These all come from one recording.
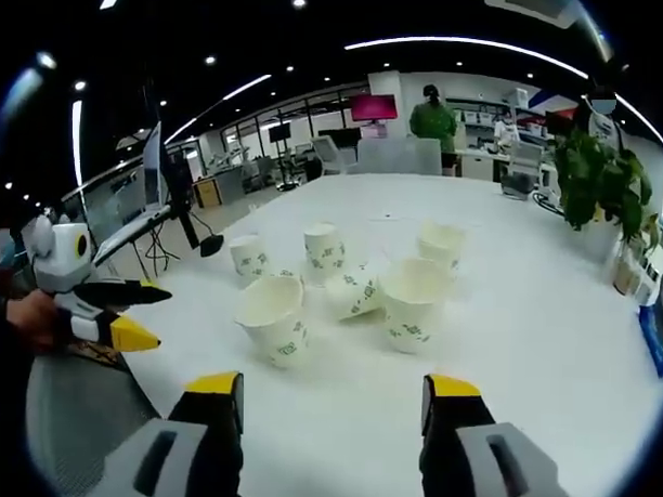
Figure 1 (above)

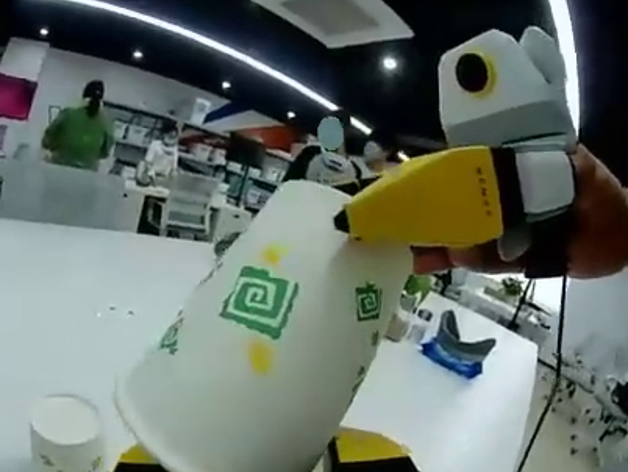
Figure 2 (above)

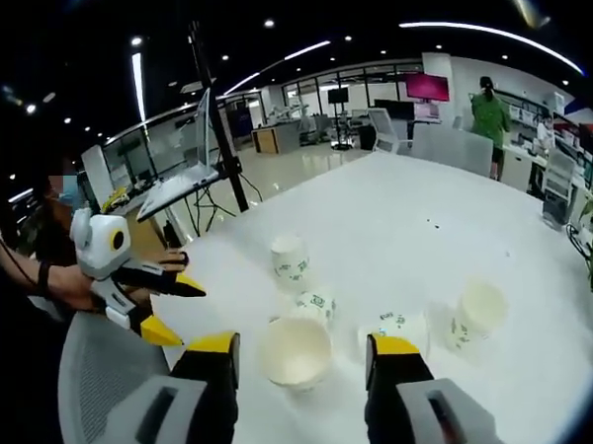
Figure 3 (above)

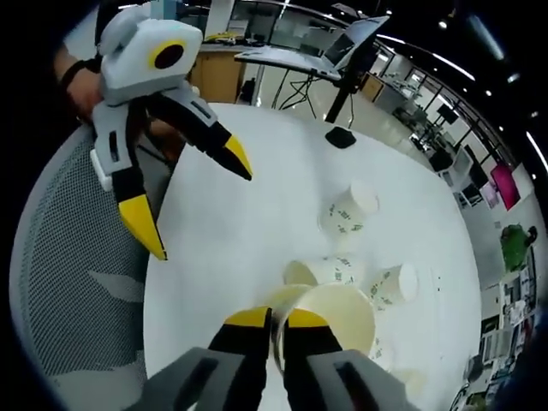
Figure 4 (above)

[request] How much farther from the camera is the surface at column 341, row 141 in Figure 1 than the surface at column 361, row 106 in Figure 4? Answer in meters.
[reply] 1.23 m
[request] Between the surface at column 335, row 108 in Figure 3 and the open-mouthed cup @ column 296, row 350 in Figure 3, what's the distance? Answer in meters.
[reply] 4.46 m
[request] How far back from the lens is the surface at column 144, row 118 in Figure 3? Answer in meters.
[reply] 4.04 m
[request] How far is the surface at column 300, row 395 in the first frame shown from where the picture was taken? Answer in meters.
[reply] 0.19 m
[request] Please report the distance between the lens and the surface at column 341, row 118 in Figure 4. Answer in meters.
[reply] 2.17 m
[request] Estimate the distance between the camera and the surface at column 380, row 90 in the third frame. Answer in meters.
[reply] 4.28 m
